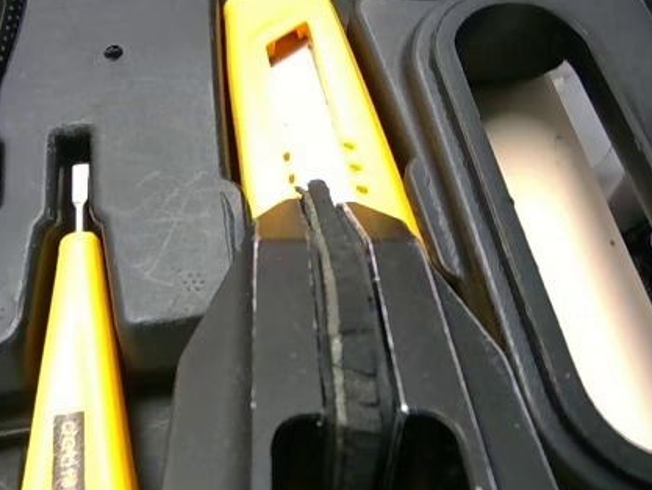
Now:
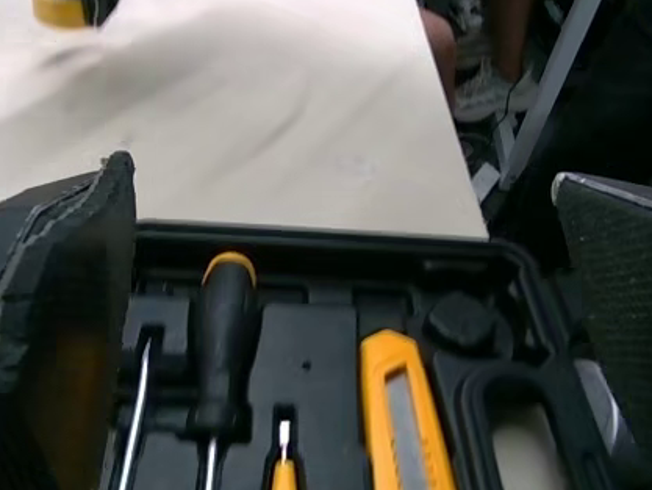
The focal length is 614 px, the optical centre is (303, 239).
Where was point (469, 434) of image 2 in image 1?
[436, 116]
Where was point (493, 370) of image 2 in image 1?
[470, 3]
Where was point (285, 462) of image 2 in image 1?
[80, 237]
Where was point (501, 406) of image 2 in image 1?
[490, 76]
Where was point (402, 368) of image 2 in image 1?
[302, 34]
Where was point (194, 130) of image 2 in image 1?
out of view
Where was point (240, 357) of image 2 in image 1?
out of view
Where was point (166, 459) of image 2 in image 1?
out of view
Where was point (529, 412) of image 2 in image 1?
[540, 83]
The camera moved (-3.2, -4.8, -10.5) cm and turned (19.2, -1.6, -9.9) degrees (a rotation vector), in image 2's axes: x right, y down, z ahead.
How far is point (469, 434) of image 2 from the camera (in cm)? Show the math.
In image 1: (436, 116)
Lens distortion: small
Without the rotation = (436, 116) rotated by (-19.2, 1.6, 9.9) degrees = (455, 349)
Shift in y = 349 - 434 = -85 px
Pixels from centre = 349 - 239 = 110 px
Depth = (focal length · move down - pixels from centre · move ahead) / shift = (614 · (-4.8) - 110 · (-10.5)) / (-85) = (-2947.2 - (-1155)) / (-85) = -1792.2 / (-85) = 21.1 cm
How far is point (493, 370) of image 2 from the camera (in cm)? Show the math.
In image 1: (470, 3)
Lens distortion: small
Without the rotation = (470, 3) rotated by (-19.2, 1.6, 9.9) degrees = (497, 249)
Shift in y = 249 - 370 = -121 px
Pixels from centre = 249 - 239 = 10 px
Depth = (focal length · move down - pixels from centre · move ahead) / shift = (614 · (-4.8) - 10 · (-10.5)) / (-121) = (-2947.2 - (-105)) / (-121) = -2842.2 / (-121) = 23.5 cm
